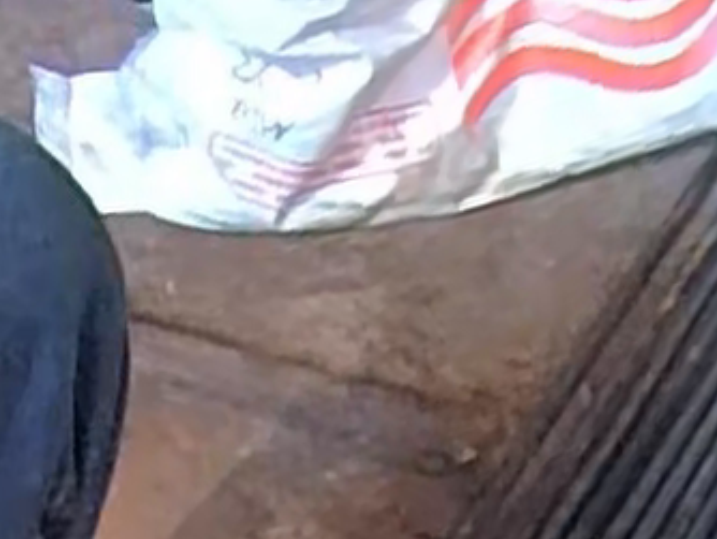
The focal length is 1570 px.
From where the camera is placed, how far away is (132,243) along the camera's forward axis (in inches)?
38.45

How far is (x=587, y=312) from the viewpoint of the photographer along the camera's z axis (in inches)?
37.81

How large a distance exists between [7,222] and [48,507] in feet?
0.219

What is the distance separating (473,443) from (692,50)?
289mm

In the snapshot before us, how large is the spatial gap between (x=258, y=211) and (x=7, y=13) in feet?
1.001

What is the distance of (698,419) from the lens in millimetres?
898

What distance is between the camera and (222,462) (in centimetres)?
87.2

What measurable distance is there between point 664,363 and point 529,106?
0.180 metres

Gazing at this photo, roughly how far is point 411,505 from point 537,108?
0.268m

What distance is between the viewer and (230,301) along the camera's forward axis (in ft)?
3.085

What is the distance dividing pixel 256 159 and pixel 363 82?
8.8 centimetres

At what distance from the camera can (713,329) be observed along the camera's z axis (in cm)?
94.4

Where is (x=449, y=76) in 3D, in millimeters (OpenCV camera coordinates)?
(56, -118, 949)

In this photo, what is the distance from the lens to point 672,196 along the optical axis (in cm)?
102.0

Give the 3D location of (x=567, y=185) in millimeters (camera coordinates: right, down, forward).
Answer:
(135, -54, 1006)

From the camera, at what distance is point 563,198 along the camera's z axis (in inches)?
39.68

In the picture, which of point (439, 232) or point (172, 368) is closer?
point (172, 368)

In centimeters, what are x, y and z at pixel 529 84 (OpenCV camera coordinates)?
(10.6, -11.4, 96.4)

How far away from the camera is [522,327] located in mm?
949
